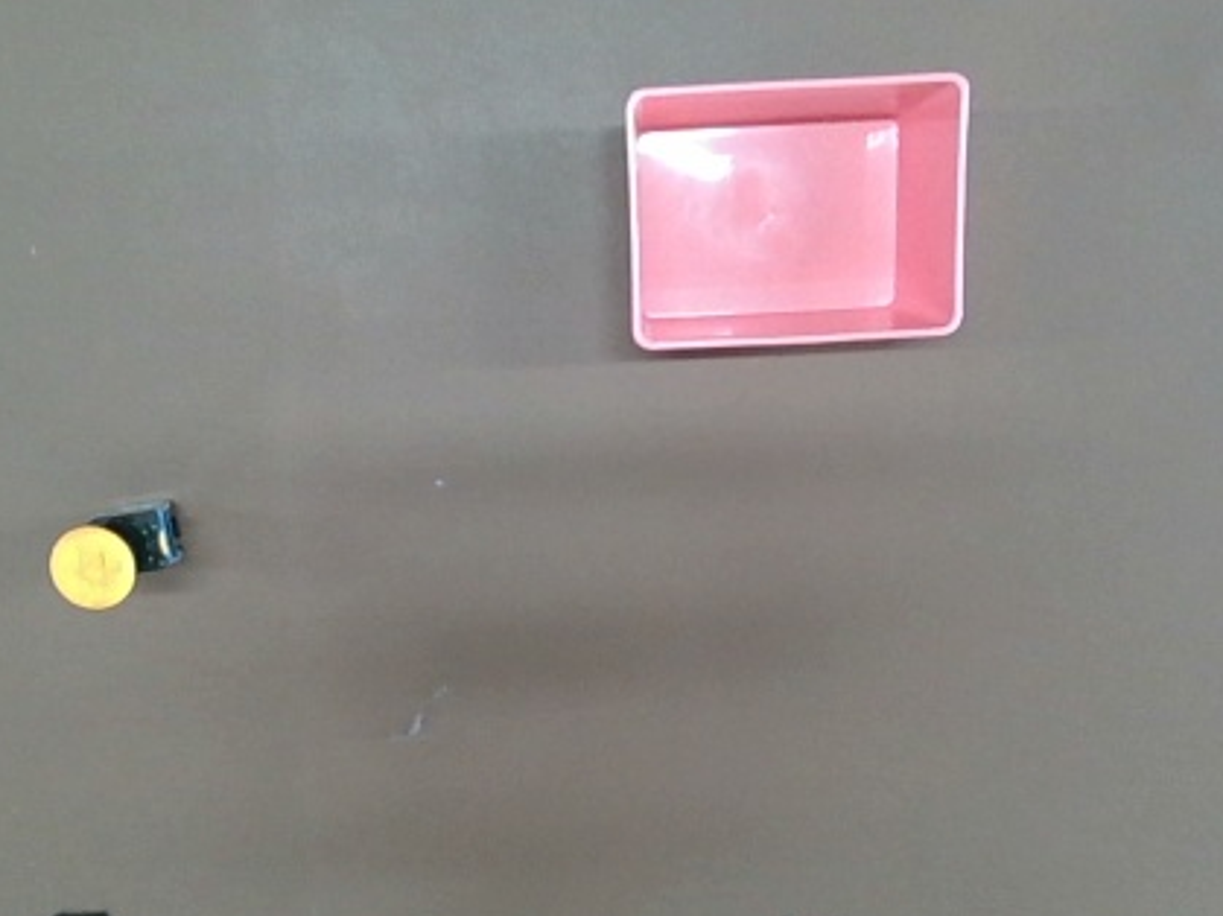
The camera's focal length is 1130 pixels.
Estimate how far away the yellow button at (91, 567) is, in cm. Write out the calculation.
Actual size ≈ 3.9 cm
Edges: (51, 567), (135, 567)
Apparent size = 135 - 51 = 84 px
Depth = focal length * actual size / apparent size = 1130 * 3.9 / 84 = 52.5 cm
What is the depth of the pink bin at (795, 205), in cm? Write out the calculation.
Actual size ≈ 15.2 cm
Edges: (630, 217), (960, 206)
Apparent size = sqrt((960 - 630)^2 + (217 - 206)^2) = 330 px
Depth = focal length * actual size / apparent size = 1130 * 15.2 / 330 = 52.0 cm
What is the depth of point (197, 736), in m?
0.617
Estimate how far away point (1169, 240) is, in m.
0.554
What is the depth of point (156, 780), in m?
0.624
